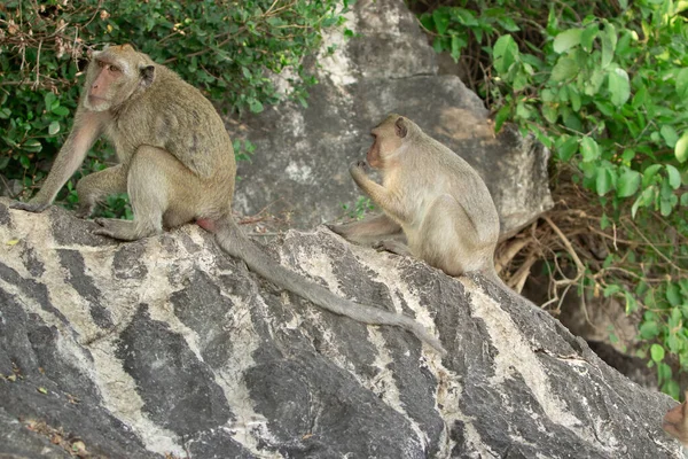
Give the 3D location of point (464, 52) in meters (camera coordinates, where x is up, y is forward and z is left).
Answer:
(1.52, 8.00, -1.04)

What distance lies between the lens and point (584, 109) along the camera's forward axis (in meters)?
6.97

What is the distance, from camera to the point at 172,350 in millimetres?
3588

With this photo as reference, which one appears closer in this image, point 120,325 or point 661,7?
point 120,325

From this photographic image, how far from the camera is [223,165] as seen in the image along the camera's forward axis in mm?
4723

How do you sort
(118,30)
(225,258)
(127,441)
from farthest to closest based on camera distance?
(118,30) → (225,258) → (127,441)

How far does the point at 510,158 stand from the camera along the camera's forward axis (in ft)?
23.0

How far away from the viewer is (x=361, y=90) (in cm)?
713

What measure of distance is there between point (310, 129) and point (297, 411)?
3706mm

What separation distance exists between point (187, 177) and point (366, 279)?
40.5 inches

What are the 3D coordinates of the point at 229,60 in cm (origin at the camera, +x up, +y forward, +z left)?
(102, 559, 69)

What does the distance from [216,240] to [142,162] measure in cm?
52

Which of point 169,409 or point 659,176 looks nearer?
point 169,409

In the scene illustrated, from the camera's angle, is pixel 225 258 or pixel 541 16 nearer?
pixel 225 258

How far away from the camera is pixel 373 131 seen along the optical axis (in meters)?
5.65

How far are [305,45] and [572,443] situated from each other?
3.17 metres

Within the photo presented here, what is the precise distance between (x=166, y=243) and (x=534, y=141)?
3.83 meters

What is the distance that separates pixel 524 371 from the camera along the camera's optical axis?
413 cm

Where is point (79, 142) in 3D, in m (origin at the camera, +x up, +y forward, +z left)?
(0.44, 4.74, 1.35)

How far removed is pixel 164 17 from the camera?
546 cm

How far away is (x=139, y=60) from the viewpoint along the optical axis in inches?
187

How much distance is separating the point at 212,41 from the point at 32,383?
2953 mm

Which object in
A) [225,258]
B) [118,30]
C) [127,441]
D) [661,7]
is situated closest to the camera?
[127,441]
